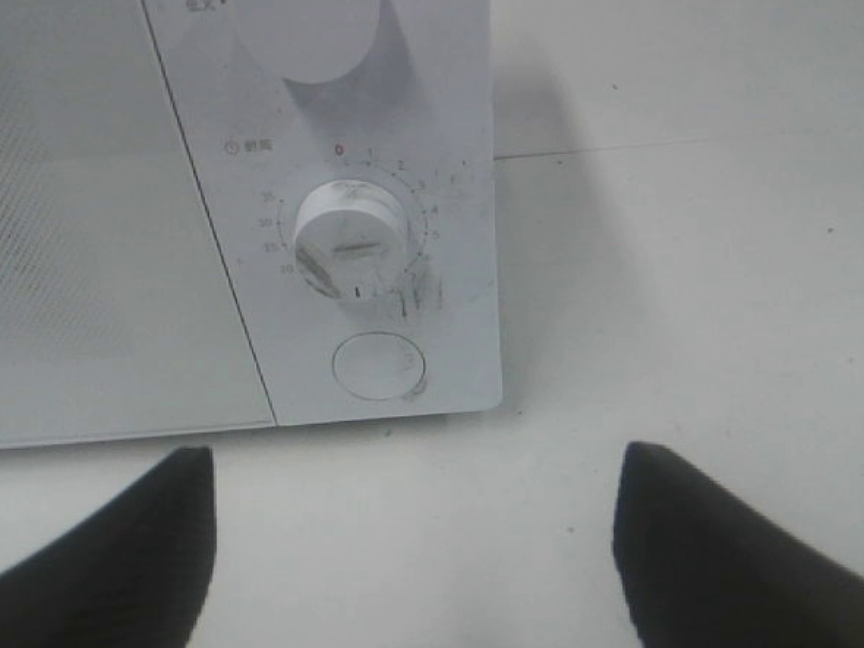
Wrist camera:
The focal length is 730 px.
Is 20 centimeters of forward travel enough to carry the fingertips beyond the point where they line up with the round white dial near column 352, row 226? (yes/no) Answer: yes
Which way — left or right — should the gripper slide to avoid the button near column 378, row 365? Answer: right
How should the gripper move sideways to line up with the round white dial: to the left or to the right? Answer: left
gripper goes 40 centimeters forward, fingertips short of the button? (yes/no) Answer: no
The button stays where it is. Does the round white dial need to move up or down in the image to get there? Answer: down
